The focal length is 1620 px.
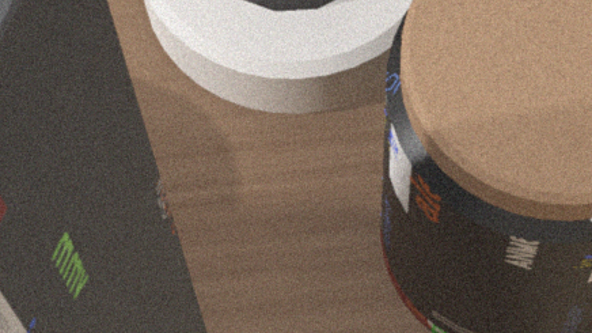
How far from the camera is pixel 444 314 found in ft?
1.600

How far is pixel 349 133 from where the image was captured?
1.793 ft

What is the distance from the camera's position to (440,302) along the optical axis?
480mm

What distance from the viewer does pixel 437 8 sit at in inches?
16.09

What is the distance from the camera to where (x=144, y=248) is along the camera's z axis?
1.116 feet

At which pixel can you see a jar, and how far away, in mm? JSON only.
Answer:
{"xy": [543, 132], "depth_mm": 395}

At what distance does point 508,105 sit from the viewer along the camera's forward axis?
39.8 centimetres

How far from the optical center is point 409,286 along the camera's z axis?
49.6 cm

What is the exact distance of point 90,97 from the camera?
272 millimetres
